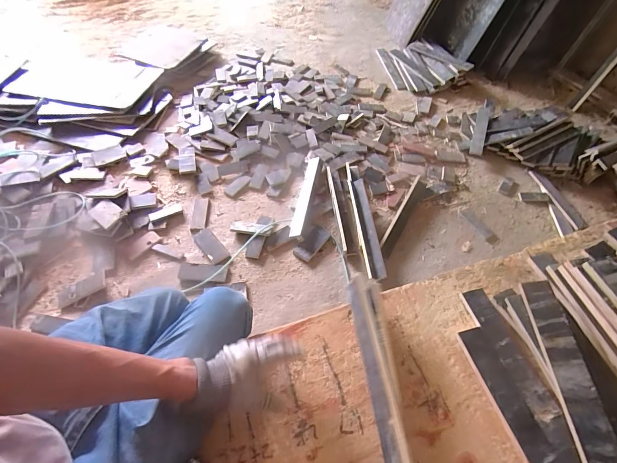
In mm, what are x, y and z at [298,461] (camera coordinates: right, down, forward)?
(-15, 352, 518)

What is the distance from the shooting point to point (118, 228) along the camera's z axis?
5.353 feet

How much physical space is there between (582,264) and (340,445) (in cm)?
51.1

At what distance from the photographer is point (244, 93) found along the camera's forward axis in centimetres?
234.7

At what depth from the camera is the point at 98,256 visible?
1581 mm

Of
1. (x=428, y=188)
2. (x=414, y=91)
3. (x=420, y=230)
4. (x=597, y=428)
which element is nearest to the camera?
(x=597, y=428)

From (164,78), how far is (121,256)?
5.110ft

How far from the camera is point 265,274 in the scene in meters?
1.50

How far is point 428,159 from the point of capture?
1.94 metres

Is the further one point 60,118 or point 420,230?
point 60,118

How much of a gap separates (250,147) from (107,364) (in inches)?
67.55

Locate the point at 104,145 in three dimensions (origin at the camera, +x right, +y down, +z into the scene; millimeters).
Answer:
(-1219, -516, 2020)

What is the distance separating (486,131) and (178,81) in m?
2.18

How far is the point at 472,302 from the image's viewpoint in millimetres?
662

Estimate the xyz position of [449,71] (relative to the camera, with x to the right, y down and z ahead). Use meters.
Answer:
(0.992, -1.131, 2.386)

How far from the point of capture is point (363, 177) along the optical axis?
1830 millimetres

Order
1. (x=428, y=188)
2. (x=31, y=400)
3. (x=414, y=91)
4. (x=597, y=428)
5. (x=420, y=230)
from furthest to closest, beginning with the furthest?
(x=414, y=91)
(x=428, y=188)
(x=420, y=230)
(x=597, y=428)
(x=31, y=400)

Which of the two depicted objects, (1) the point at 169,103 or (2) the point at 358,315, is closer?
(2) the point at 358,315

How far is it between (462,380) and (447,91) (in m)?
2.39

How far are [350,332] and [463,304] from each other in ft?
0.77

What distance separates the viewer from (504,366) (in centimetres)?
58.4

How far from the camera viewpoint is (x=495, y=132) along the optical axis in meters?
2.02

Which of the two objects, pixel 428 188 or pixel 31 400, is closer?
pixel 31 400
